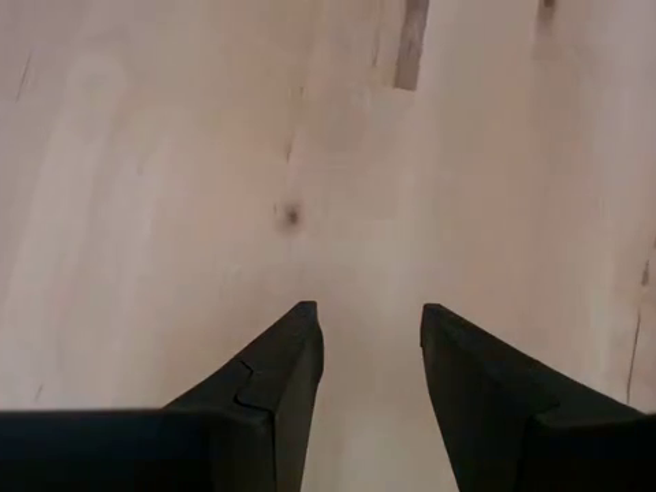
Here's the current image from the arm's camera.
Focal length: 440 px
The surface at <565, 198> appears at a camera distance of 175mm.
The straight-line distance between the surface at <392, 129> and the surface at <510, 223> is 59mm.
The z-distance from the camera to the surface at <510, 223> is 172mm.
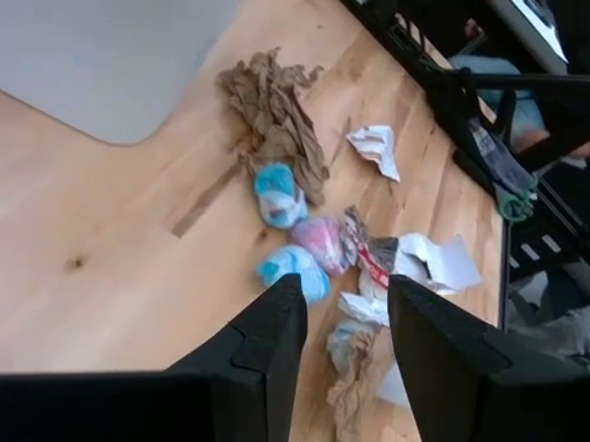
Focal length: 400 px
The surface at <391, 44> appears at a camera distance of 634mm.
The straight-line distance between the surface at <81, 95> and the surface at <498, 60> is 1033mm.
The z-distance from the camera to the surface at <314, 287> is 309mm.
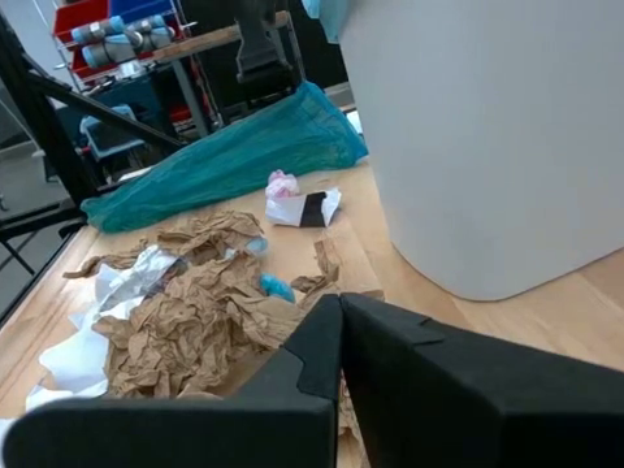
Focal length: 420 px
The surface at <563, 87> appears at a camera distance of 224mm.
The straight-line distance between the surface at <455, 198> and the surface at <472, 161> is 28mm.
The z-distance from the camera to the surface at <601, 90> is 233mm.
